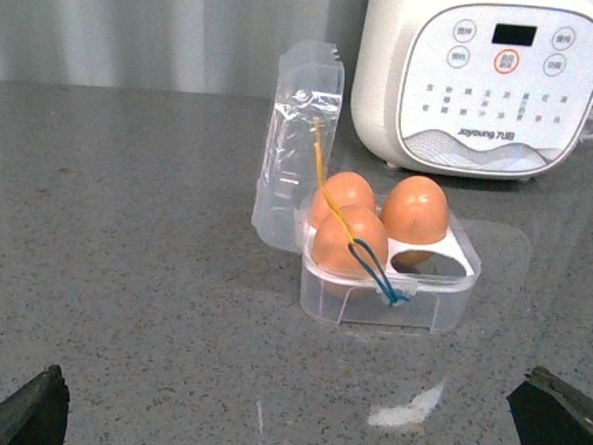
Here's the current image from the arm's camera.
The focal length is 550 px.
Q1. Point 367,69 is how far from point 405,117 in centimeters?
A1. It comes to 7.5 centimeters.

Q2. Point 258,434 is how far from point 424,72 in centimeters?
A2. It comes to 33.2 centimeters.

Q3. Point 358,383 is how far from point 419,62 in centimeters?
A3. It comes to 28.6 centimeters.

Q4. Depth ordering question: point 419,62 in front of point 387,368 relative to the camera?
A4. No

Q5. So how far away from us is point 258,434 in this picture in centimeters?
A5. The camera is 23.5 centimeters from point 258,434.

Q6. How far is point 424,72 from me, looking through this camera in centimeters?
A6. Around 46.1 centimeters.

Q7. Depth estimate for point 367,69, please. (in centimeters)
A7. 52.4 centimeters from the camera.

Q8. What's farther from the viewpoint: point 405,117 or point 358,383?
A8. Point 405,117 is the more distant one.

